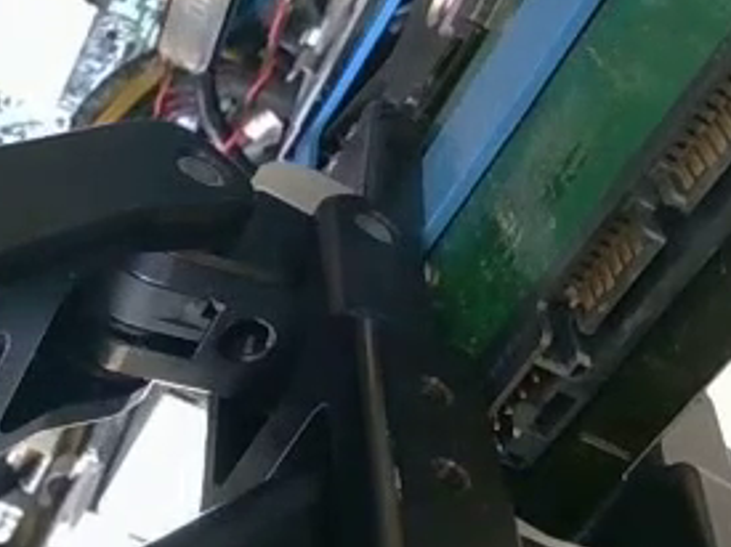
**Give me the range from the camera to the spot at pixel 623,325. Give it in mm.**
The depth is 103 mm.

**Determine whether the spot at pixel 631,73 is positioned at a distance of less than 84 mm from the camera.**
No

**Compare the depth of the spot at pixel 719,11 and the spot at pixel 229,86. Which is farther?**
The spot at pixel 229,86 is further away.

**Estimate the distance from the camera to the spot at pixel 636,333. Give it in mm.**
I'd estimate 103 mm.

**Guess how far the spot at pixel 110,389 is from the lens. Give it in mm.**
It's about 106 mm away.

